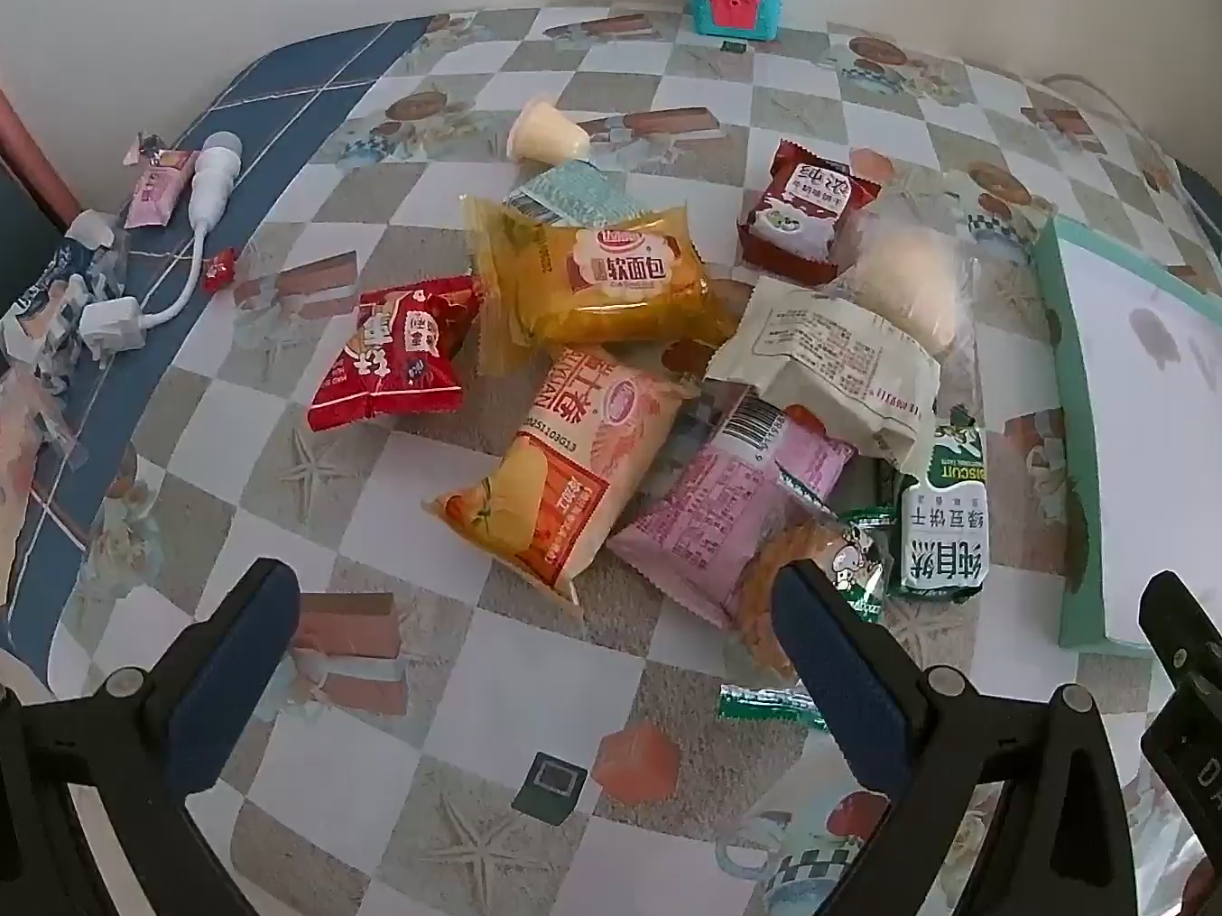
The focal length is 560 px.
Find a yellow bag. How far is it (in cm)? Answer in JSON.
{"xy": [633, 282], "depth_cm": 20.2}
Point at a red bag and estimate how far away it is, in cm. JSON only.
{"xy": [392, 365], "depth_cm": 21.4}
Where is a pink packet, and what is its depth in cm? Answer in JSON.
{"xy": [743, 483], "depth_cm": 16.9}
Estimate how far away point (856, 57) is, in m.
0.333
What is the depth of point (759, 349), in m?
0.175
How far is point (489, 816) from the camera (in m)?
0.160
